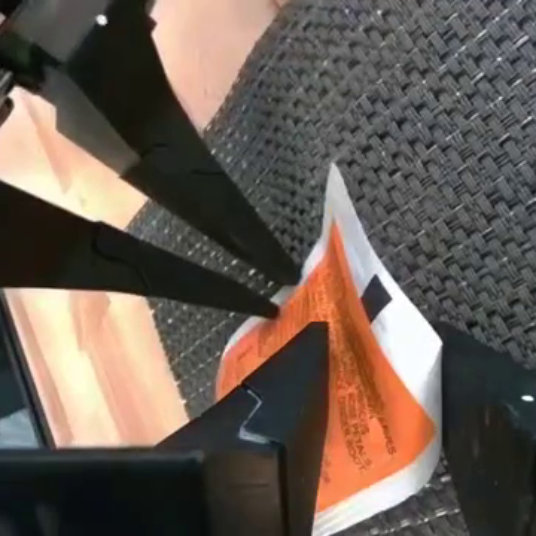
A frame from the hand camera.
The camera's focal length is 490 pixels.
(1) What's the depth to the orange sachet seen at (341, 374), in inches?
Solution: 4.5
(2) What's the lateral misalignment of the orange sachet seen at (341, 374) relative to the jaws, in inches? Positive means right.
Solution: -0.4
